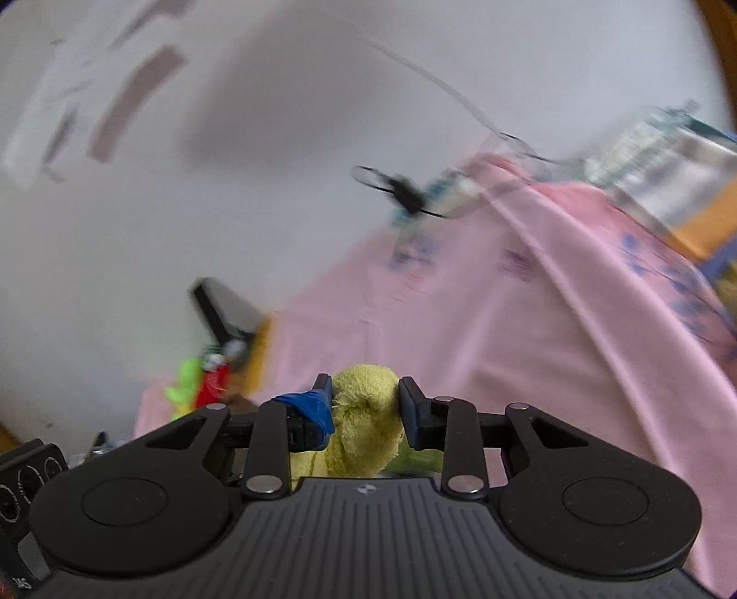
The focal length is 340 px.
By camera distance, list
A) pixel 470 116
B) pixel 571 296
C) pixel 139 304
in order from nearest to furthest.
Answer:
pixel 571 296, pixel 470 116, pixel 139 304

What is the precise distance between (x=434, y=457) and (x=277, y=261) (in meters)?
0.61

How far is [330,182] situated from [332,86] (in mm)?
197

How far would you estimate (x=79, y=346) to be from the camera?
88.6cm

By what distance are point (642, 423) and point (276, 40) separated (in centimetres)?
75.5

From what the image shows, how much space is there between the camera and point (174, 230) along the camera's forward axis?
0.70 m

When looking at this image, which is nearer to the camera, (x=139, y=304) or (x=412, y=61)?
(x=412, y=61)

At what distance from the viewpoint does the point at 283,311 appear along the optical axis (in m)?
0.82

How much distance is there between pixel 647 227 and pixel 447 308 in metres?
0.33

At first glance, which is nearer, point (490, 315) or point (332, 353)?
point (490, 315)

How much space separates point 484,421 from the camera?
0.283 feet

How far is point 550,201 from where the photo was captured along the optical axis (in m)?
0.42

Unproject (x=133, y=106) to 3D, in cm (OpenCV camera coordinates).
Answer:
(-50.2, -41.3, 51.9)

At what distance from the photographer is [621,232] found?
39.7 cm

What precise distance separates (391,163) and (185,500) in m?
0.68

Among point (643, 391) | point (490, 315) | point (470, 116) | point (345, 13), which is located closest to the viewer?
point (643, 391)

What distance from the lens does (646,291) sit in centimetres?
24.3

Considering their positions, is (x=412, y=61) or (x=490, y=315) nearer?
(x=490, y=315)

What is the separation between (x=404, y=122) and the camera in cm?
60.6

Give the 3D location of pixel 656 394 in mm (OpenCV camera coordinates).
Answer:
(215, 71, 182)

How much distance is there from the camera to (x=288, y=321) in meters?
0.76

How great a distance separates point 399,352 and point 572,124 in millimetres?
634

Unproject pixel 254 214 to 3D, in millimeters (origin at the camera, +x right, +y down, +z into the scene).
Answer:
(-247, -183, 699)
